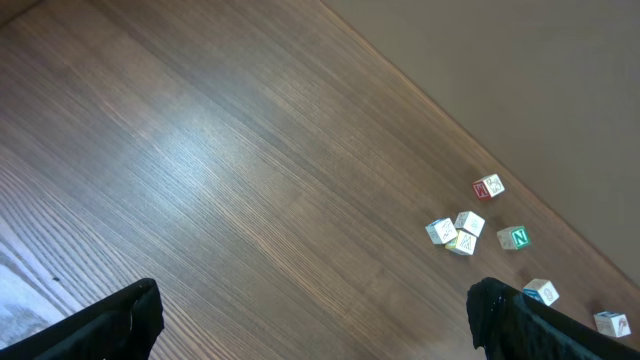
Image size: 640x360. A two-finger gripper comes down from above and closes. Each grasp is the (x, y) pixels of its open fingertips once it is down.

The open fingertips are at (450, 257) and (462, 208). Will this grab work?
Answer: Yes

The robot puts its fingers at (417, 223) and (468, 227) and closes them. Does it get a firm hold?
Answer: No

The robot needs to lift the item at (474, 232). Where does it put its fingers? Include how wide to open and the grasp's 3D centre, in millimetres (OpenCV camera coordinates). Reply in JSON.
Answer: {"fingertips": [[447, 216], [456, 262]], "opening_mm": 72, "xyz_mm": [207, 92, 515]}

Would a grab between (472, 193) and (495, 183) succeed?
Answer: Yes

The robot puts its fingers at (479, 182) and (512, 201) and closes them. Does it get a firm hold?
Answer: No

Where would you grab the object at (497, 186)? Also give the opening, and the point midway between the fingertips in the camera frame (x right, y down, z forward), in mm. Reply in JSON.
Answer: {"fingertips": [[483, 208], [486, 169]], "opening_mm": 70, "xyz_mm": [276, 13, 548]}

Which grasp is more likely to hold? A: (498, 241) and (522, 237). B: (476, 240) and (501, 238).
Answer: A

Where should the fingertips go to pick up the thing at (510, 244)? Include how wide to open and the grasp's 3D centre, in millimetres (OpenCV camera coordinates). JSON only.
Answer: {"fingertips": [[505, 214], [517, 260]], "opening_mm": 77, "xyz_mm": [317, 94, 538]}

